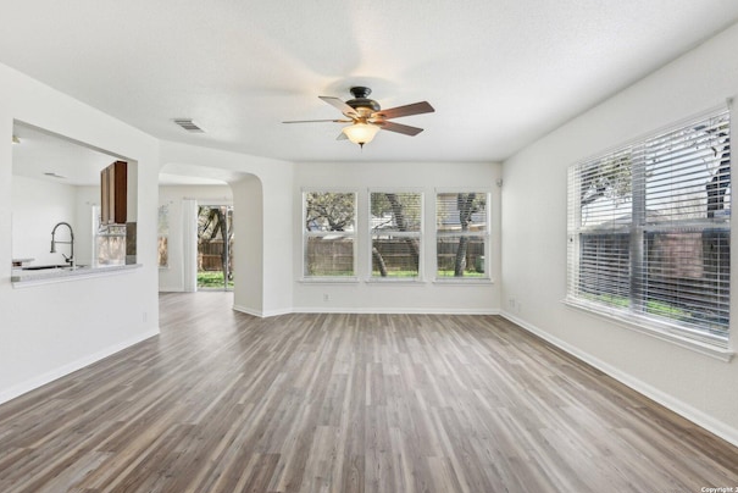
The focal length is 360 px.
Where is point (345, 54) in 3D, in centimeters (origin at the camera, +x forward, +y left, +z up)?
(254, 17, 137)

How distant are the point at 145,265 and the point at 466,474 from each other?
4.24m

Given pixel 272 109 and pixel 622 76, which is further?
pixel 272 109

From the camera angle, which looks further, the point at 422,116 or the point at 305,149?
the point at 305,149

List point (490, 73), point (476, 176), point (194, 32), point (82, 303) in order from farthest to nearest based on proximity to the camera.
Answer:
point (476, 176), point (82, 303), point (490, 73), point (194, 32)

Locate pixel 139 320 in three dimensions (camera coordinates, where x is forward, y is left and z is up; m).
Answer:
(4.37, 2.81, -0.90)

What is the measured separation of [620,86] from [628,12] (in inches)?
46.9

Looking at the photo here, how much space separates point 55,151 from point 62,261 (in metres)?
4.23

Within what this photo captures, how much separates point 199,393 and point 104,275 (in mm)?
1925

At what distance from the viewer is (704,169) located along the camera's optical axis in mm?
2501

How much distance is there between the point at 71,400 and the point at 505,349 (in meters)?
4.11

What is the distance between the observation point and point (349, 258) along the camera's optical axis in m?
6.15

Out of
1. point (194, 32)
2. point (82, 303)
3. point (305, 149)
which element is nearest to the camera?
point (194, 32)

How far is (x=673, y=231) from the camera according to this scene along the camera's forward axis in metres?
2.76

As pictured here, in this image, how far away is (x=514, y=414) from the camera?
261 centimetres

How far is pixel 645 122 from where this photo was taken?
2.96 m

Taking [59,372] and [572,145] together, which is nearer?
[59,372]

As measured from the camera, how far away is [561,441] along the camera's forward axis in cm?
227

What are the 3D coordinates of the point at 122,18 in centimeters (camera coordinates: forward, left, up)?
(211, 148, 137)

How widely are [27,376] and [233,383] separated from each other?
165cm

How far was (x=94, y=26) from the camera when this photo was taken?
2.18 meters

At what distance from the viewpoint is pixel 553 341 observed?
4.38m

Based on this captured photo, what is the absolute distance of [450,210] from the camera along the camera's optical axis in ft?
20.3
